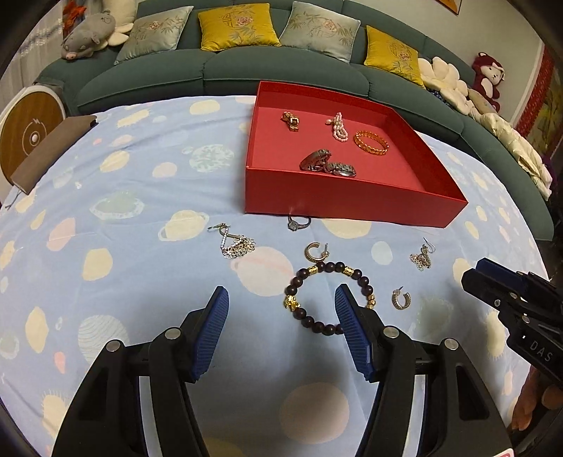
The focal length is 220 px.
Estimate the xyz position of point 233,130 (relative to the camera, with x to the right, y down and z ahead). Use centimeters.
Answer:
(-6.7, -14.2, 26.3)

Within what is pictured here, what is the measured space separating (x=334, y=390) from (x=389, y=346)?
77mm

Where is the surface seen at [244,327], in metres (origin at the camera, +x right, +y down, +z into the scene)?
(-0.025, 0.060, 0.133)

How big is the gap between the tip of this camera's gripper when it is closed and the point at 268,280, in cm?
2.6

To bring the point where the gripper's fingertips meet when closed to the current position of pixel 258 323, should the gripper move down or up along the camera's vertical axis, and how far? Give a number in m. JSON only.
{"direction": "down", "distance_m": 0.023}

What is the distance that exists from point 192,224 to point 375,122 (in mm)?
355

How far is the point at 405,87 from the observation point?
0.779m

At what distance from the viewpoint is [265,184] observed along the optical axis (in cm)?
15.9

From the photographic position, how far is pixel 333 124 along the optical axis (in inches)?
12.36

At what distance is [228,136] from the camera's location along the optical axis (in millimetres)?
253

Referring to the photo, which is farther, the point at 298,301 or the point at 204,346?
the point at 298,301

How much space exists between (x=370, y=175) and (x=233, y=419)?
0.279 m

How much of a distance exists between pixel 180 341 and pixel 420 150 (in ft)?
1.122

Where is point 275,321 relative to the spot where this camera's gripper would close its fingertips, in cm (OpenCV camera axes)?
(-0.5, 2.2, 0.8)

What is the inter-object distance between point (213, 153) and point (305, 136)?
0.127 meters

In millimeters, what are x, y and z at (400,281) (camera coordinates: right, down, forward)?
(104, 40, 169)

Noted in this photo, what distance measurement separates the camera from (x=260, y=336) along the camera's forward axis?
0.430ft

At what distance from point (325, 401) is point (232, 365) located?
6.5 centimetres

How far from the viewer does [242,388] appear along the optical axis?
10.9 cm

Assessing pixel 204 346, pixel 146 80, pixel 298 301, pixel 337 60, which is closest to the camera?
pixel 204 346

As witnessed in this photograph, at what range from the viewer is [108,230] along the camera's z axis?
0.153 metres

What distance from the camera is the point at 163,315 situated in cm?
12.6

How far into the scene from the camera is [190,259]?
154mm

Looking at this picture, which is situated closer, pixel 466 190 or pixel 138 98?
pixel 466 190

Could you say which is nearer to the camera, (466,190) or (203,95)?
(466,190)

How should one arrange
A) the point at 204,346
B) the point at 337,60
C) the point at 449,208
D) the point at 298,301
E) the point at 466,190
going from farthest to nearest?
the point at 337,60 > the point at 466,190 > the point at 449,208 > the point at 298,301 > the point at 204,346

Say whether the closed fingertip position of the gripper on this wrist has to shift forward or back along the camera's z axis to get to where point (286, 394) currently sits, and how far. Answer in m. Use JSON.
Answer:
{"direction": "back", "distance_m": 0.020}
